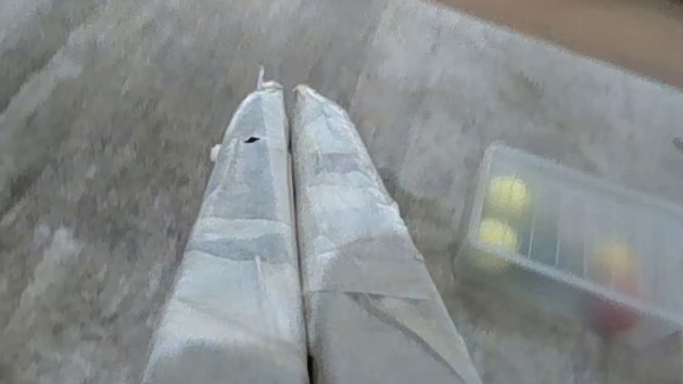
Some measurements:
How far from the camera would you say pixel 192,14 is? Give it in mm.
1117 millimeters or so.
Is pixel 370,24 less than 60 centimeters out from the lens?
no
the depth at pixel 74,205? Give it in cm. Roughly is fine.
I'd estimate 83 centimeters.
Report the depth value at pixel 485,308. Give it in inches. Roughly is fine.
Roughly 36 inches.
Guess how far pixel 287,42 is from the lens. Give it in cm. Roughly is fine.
About 113 centimeters.
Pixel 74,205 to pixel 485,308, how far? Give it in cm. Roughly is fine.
approx 52 centimeters
